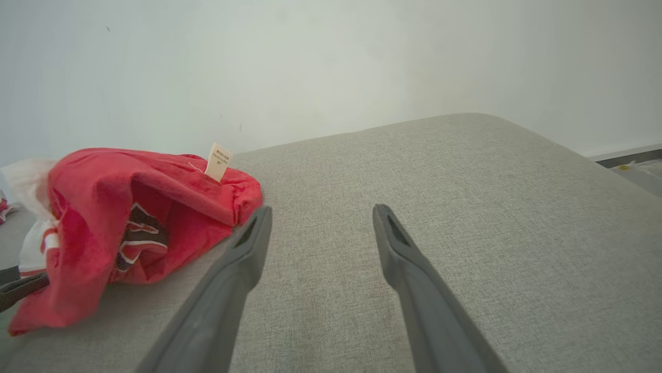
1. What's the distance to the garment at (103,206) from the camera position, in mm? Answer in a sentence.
Seen from the camera, the garment at (103,206) lies at a depth of 153 mm.
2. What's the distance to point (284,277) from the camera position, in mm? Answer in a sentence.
The distance between the lens and point (284,277) is 198 mm.
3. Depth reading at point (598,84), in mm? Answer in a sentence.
The image puts point (598,84) at a depth of 597 mm.
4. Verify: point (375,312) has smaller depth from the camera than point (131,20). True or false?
true
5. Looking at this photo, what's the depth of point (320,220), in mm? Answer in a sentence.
In camera coordinates, point (320,220) has a depth of 242 mm.
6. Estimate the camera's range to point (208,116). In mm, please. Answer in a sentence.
In camera coordinates, point (208,116) has a depth of 572 mm.
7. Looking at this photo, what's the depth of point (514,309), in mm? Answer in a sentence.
The camera is separated from point (514,309) by 155 mm.
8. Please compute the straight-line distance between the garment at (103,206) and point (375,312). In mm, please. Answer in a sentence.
The Euclidean distance from the garment at (103,206) to point (375,312) measures 187 mm.
